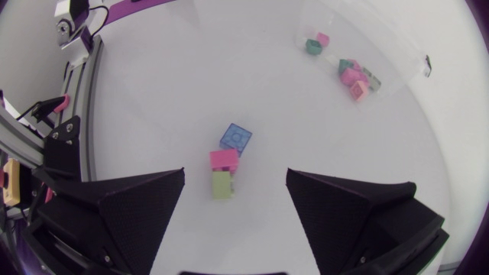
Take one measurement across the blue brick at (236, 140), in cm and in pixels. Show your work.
Actual size ≈ 3.2 cm
Edge pixels: (224, 134), (246, 145)
Size in the image = √((246 − 224)² + (145 − 134)²) = 25 px
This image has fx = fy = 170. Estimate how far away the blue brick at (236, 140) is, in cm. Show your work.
Distance = focal length × actual size / size in the image = 170 × 3.2 / 25 = 21.8 cm
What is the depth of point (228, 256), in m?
0.169
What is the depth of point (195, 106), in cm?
25.9
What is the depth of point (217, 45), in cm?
33.3
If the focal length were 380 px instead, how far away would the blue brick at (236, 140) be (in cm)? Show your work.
Distance = focal length × actual size / size in the image = 380 × 3.2 / 25 = 48.6 cm
